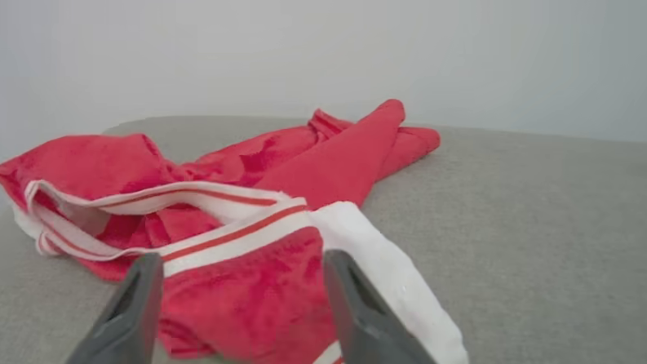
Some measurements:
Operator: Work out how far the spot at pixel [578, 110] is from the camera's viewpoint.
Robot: ~0.613 metres
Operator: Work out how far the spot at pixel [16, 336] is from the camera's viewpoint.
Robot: ~0.206 metres
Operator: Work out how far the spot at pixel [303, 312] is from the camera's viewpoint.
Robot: ~0.179 metres
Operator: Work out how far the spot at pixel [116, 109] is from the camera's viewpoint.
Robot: ~0.637 metres
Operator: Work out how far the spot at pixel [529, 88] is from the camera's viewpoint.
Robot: ~0.601 metres
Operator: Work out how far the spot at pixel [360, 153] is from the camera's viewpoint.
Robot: ~0.338 metres
